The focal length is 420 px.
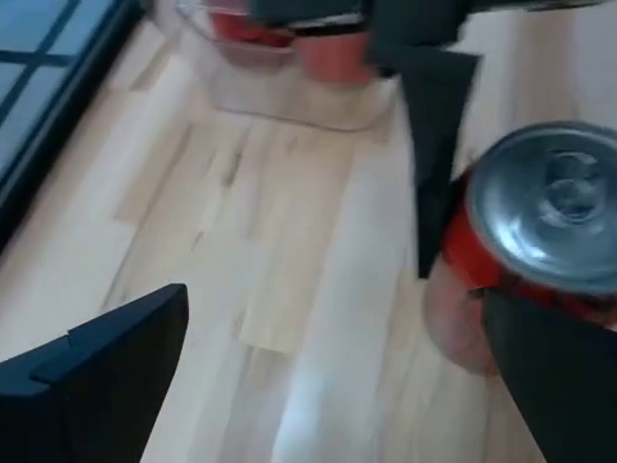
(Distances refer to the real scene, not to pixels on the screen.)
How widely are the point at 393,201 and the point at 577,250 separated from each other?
0.503 ft

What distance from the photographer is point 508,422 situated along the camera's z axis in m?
0.201

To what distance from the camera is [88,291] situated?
264 mm

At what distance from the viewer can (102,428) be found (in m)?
0.069

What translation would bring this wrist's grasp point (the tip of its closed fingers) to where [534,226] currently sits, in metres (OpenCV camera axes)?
(0.056, -0.021, 0.008)

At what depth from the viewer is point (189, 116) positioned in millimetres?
320

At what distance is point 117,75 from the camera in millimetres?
352

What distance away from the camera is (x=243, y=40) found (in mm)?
290

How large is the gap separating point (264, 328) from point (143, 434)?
0.510 feet

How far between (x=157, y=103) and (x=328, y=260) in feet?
0.641

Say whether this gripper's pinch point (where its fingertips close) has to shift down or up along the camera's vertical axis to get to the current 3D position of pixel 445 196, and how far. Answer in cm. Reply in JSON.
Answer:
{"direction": "up", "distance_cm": 3.1}

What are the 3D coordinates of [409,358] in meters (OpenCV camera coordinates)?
(0.053, 0.067, 0.220)

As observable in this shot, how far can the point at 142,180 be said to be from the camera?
0.977 feet

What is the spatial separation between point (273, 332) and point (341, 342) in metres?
0.039

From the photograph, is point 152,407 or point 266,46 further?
point 266,46

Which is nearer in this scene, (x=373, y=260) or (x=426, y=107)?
(x=426, y=107)

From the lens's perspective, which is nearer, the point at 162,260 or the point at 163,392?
the point at 163,392

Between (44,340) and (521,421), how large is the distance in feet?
0.899

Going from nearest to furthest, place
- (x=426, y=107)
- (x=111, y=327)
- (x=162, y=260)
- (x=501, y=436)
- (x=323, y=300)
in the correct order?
(x=111, y=327) → (x=426, y=107) → (x=501, y=436) → (x=323, y=300) → (x=162, y=260)

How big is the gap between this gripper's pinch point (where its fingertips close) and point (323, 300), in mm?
132

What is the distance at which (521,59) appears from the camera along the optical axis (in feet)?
0.978

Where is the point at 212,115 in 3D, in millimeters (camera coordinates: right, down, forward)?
(-73, -89, 316)

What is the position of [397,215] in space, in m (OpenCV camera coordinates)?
(0.055, -0.010, 0.258)

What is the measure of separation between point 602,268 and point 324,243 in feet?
0.531

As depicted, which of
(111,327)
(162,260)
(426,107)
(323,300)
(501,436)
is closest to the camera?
(111,327)

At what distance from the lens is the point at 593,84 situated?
0.921 ft

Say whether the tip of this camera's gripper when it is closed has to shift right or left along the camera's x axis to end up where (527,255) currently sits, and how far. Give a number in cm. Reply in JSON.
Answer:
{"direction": "right", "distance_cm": 5.2}
